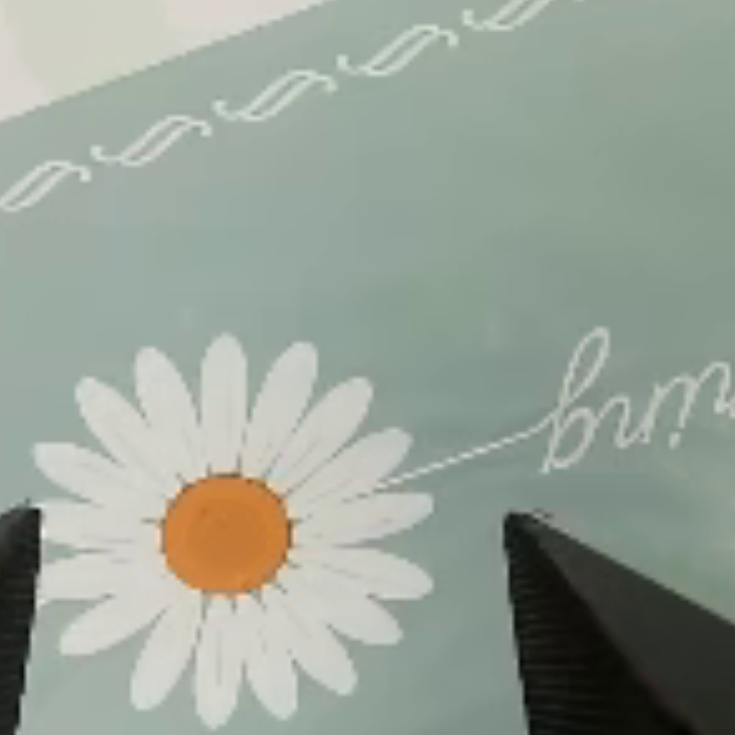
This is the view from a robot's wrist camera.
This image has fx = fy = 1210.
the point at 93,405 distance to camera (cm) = 33.8
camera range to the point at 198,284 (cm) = 33.3
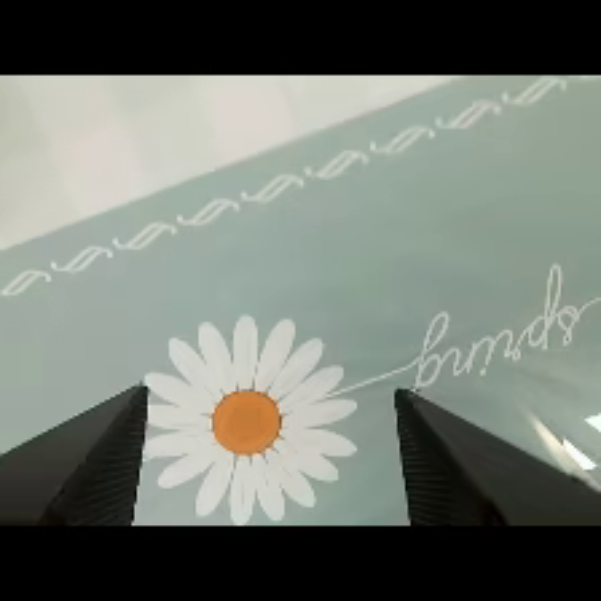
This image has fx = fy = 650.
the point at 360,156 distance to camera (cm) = 32.8
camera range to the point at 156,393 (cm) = 35.0
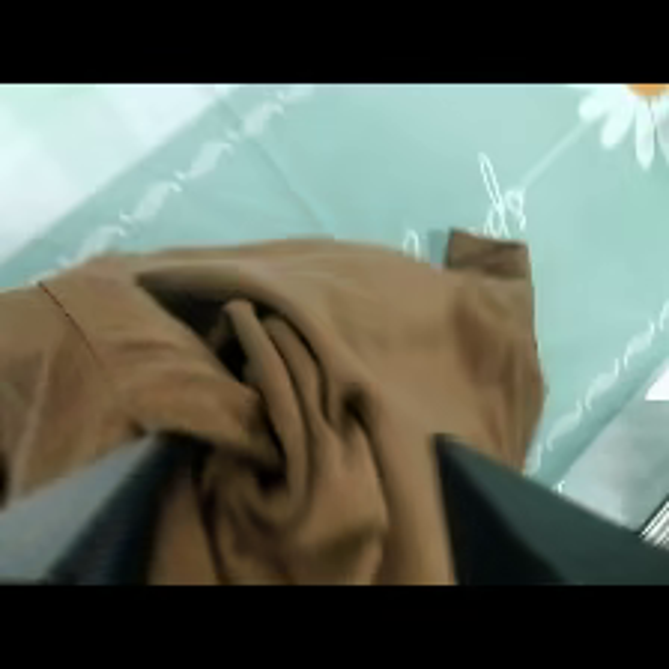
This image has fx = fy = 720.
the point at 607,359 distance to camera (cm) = 41.7
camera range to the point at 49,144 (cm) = 33.0
